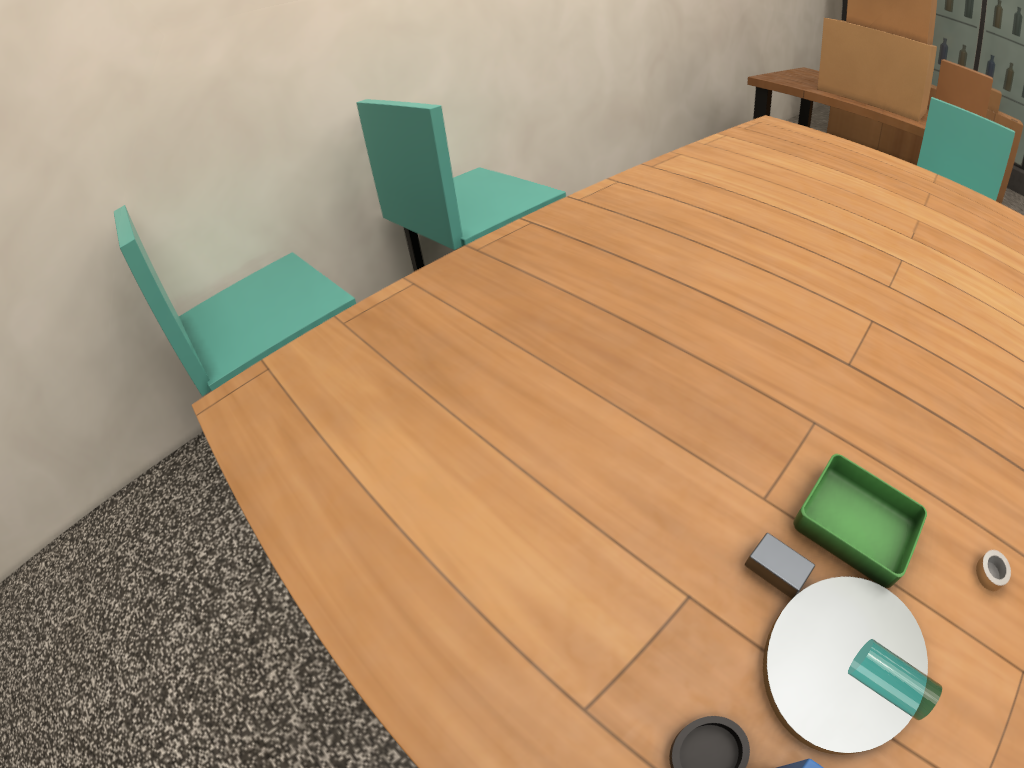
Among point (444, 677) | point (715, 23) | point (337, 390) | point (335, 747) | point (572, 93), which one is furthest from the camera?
point (715, 23)

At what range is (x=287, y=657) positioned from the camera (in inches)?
43.32

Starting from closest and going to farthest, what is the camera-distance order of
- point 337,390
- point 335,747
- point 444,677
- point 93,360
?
1. point 444,677
2. point 337,390
3. point 335,747
4. point 93,360

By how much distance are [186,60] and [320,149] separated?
0.576m

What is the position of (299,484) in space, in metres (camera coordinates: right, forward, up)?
(-0.248, 0.558, -0.117)

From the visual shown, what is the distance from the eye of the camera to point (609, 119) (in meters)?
2.469

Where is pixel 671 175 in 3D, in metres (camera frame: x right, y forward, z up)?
(0.378, 1.112, 0.494)

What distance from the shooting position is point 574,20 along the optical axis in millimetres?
1973

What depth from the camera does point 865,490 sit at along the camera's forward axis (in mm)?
462

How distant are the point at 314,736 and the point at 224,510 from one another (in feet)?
2.636

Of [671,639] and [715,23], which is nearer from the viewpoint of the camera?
[671,639]

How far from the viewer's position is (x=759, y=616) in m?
0.395

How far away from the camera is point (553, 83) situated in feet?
6.884

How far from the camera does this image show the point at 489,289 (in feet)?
2.654

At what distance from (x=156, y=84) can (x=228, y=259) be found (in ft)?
2.112

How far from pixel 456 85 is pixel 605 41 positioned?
37.66 inches

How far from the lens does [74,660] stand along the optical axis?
103.2cm

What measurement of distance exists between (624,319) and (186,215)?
55.50 inches

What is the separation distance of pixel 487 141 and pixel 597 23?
89.8cm

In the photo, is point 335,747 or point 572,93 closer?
point 335,747

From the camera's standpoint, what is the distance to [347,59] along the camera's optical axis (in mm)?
1443

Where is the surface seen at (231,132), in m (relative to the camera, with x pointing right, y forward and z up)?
(-0.878, 1.313, 0.787)

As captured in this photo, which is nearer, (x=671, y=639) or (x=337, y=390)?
(x=671, y=639)
